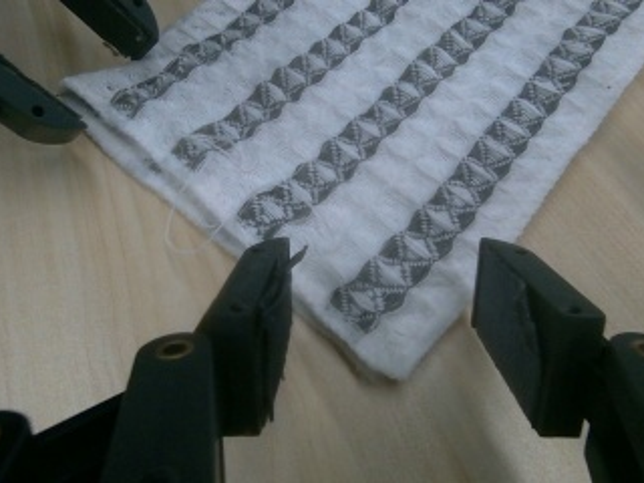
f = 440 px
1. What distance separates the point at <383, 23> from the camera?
0.155 meters
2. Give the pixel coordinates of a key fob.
The camera can't see the key fob from here.
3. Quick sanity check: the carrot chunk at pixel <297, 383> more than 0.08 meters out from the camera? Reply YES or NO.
I can't answer that: there isn't a carrot chunk in the photo.
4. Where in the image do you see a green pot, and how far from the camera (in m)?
I don't see any green pot in this image.
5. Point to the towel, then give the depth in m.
<391, 333>, 0.113 meters
